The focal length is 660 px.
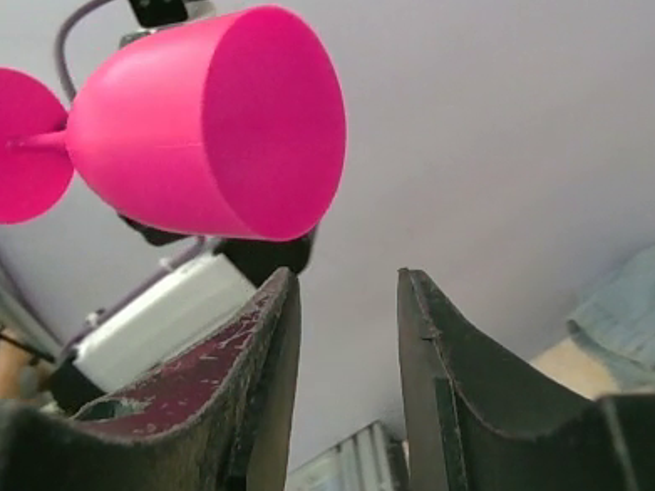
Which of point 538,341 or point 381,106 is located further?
point 538,341

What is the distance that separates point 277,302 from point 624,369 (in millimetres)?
763

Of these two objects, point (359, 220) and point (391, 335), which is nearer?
point (359, 220)

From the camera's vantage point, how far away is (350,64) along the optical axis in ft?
2.689

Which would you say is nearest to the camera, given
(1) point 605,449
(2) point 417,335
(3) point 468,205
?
(1) point 605,449

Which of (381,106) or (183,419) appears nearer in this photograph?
(183,419)

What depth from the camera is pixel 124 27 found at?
795mm

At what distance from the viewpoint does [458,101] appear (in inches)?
33.20

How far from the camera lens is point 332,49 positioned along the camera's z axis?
81.1 centimetres

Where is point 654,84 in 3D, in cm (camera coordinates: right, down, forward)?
(44.2, -21.6, 84.4)

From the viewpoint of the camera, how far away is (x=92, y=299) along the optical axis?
3.068 ft

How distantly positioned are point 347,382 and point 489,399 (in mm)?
948

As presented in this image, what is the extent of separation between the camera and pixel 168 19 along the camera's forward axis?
0.439 m

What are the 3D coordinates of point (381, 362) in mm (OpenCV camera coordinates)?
(82, 173, 995)

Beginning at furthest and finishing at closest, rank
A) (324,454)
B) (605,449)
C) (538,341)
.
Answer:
(324,454)
(538,341)
(605,449)

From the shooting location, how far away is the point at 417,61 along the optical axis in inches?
32.31

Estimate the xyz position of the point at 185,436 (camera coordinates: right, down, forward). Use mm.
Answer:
(-13, 17, 61)

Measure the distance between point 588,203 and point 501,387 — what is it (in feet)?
2.954

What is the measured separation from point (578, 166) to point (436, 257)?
9.25 inches

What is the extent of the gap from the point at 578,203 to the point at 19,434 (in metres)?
0.950

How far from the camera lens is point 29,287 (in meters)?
0.924

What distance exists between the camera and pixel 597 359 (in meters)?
0.824

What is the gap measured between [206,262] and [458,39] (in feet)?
1.568
